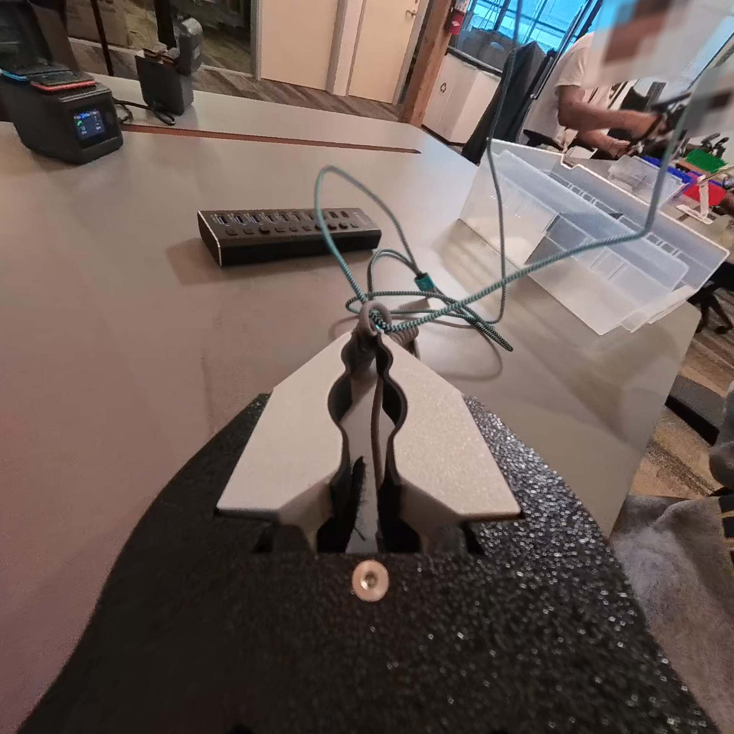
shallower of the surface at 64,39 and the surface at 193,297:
surface at 193,297
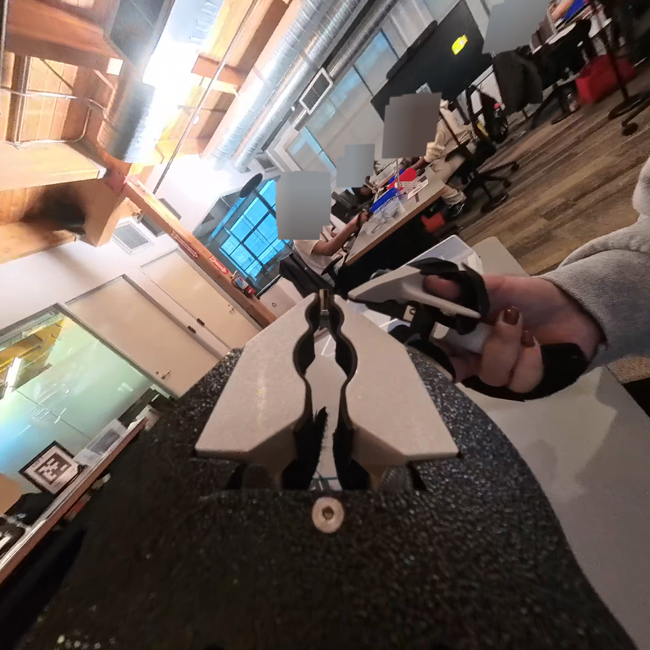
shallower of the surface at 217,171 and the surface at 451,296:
surface at 451,296
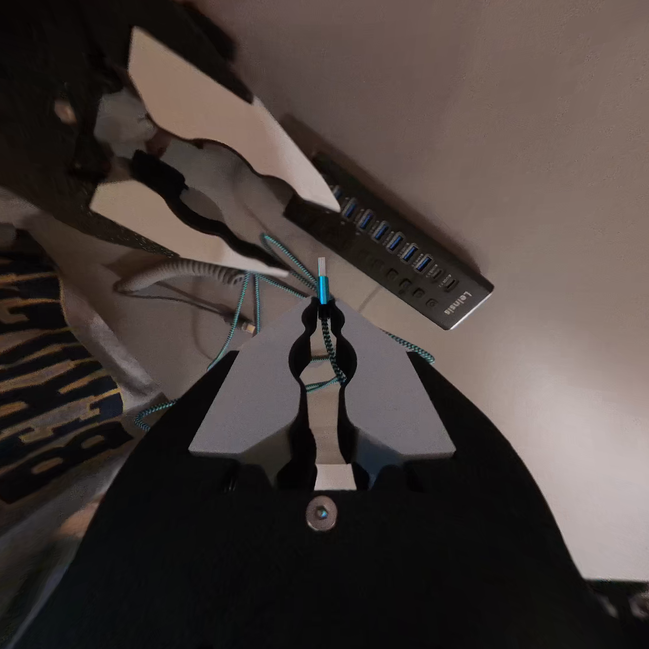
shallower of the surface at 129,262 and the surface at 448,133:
surface at 448,133
